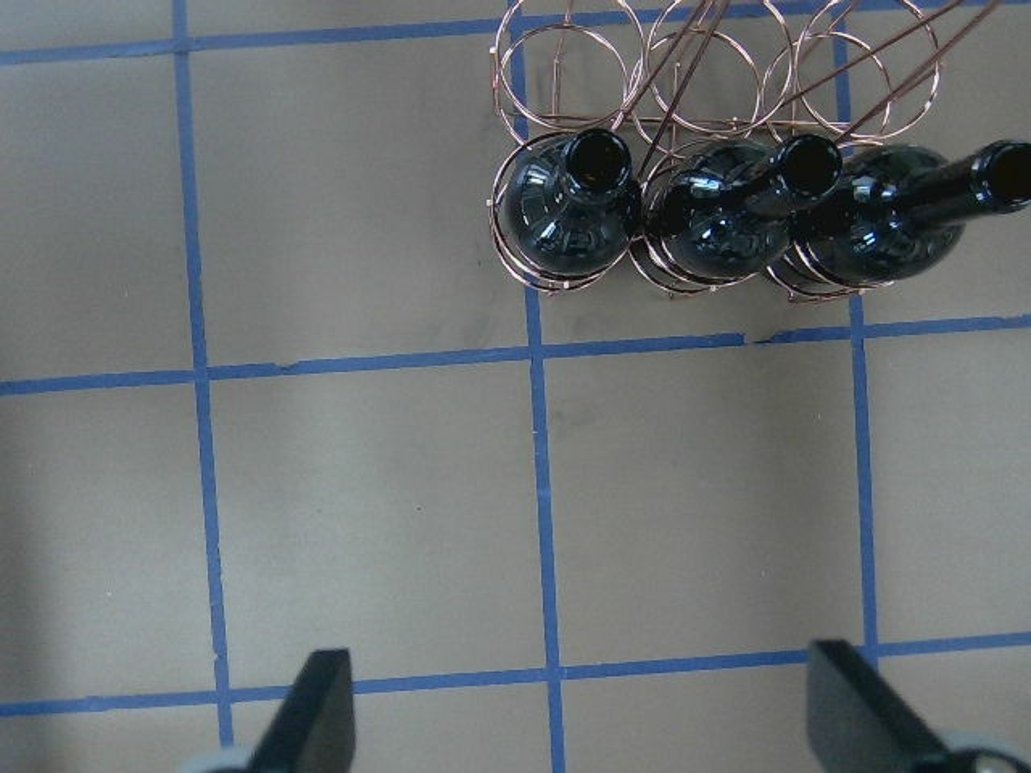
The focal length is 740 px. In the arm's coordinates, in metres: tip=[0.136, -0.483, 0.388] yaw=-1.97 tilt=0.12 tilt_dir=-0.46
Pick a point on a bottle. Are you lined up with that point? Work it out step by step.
Bottle: pixel (896, 210)
Spot straight below the gripper: (535, 479)
Offset right in the picture ≈ 0.179 m
Offset up in the picture ≈ 0.148 m
Picture right, in the arm's axes = (cos(yaw), sin(yaw)) = (cos(-1.97), sin(-1.97)) = (-0.389, -0.921)
Picture up, in the arm's axes = (-sin(yaw), cos(yaw)) = (0.921, -0.389)
Move = offset right * picture right + offset up * picture up = 0.179 * (-0.389, -0.921) + 0.148 * (0.921, -0.389) = (0.067, -0.222) m
Goal = tip + move = (0.136, -0.483) + (0.067, -0.222) = (0.203, -0.705) m
Distance to move = sqrt(0.067^2 + (-0.222)^2) = 0.232 m
Lined up (within 0.02 m)? 0.232 >= 0.02, so no
